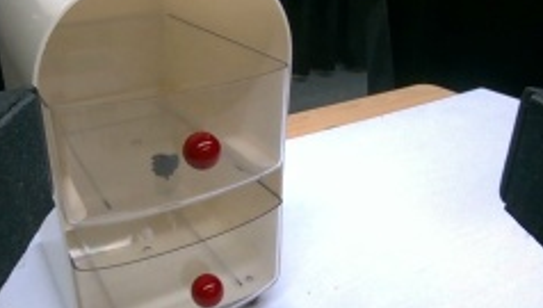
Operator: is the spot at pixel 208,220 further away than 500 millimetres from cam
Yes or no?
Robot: no
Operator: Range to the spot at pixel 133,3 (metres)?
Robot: 0.353
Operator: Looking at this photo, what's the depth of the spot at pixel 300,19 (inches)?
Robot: 108.8
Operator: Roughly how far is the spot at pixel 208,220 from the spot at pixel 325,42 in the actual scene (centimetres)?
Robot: 272.0
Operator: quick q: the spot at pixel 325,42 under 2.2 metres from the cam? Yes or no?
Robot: no
